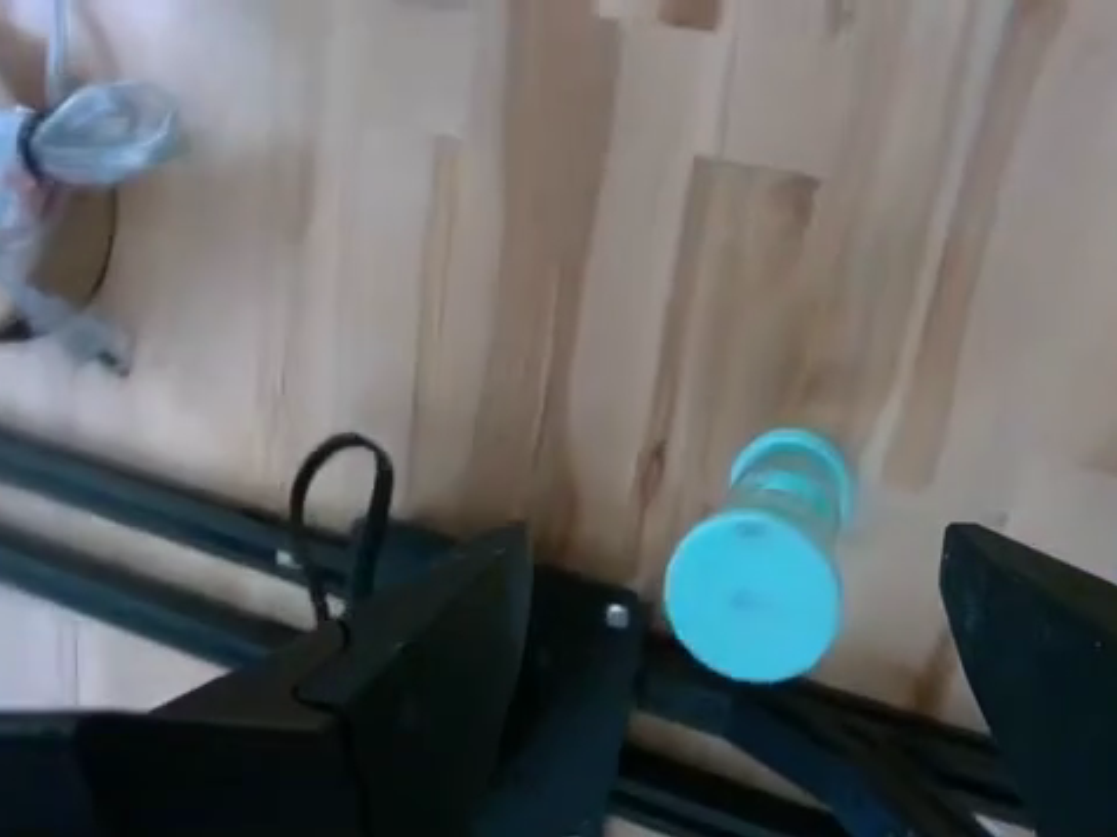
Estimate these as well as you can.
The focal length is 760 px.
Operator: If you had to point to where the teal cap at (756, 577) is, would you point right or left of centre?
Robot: right
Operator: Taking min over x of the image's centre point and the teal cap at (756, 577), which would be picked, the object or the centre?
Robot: the centre
